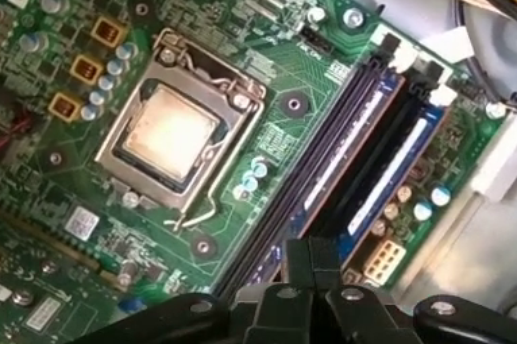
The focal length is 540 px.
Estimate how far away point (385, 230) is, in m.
0.225
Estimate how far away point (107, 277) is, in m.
0.229
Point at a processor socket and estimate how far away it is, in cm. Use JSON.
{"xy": [192, 111], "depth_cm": 22.2}
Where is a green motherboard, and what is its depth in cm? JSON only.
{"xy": [138, 66], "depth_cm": 22.3}
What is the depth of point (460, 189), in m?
0.242
